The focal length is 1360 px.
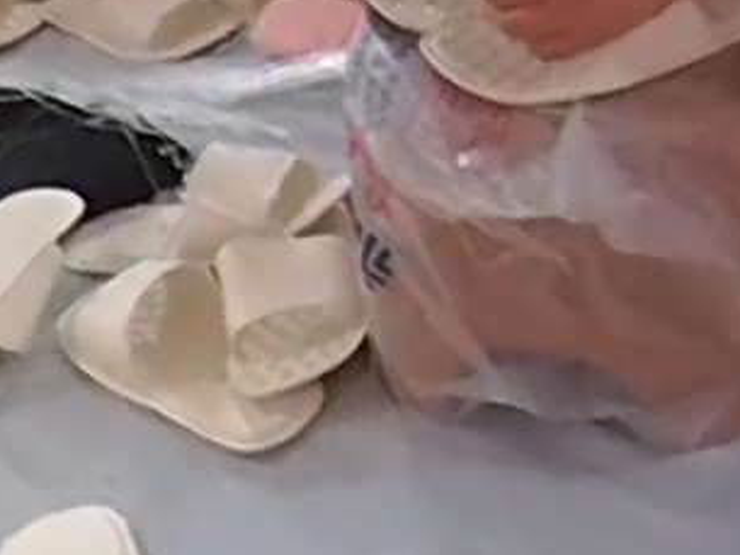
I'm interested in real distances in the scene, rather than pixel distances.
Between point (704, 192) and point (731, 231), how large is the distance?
24mm

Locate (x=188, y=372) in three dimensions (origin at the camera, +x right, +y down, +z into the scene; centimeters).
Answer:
(-11.5, 6.0, 86.7)

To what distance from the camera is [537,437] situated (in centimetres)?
79.3

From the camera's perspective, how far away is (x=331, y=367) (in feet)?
2.763

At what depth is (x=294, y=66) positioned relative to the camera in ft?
3.638

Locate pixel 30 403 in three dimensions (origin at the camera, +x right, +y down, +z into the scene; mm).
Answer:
(-219, 82, 891)

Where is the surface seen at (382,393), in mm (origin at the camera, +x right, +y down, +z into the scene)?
(8, 73, 850)

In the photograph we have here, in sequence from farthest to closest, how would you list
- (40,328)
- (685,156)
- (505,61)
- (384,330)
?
(40,328) → (384,330) → (505,61) → (685,156)

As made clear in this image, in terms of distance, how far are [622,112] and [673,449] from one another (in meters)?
0.215

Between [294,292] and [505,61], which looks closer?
[505,61]

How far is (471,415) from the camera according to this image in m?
0.807

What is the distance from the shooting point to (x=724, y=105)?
2.159ft

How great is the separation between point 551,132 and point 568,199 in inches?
2.90

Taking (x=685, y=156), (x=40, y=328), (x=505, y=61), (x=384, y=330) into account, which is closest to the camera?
(x=685, y=156)

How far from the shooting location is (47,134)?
1028 mm

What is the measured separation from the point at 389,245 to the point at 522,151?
12.0 centimetres

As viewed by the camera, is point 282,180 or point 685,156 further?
point 282,180

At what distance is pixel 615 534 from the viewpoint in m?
0.752

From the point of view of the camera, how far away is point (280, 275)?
89.0 centimetres

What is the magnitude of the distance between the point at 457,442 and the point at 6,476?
0.286 metres

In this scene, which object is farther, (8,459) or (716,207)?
(8,459)

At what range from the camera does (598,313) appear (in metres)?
0.713

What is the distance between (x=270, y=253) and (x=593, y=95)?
282 mm
